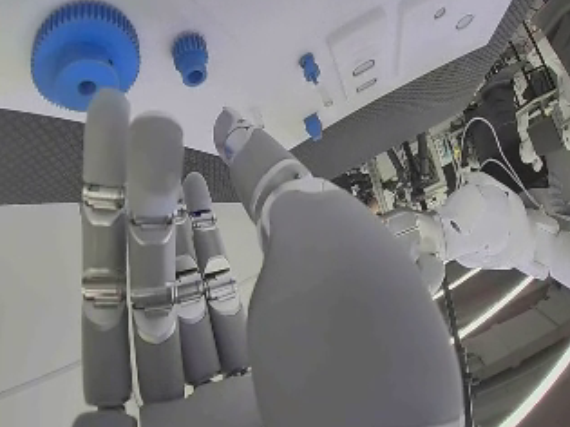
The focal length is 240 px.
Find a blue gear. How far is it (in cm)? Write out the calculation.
Pixel: (190, 49)
Opposite edges: (190, 33), (190, 85)
Apparent size = 85 - 33 = 52 px
Actual size ≈ 2.7 cm
Depth = focal length * actual size / apparent size = 240 * 2.7 / 52 = 12.5 cm
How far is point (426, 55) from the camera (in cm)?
21.8
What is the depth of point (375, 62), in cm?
20.6
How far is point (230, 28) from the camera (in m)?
0.134
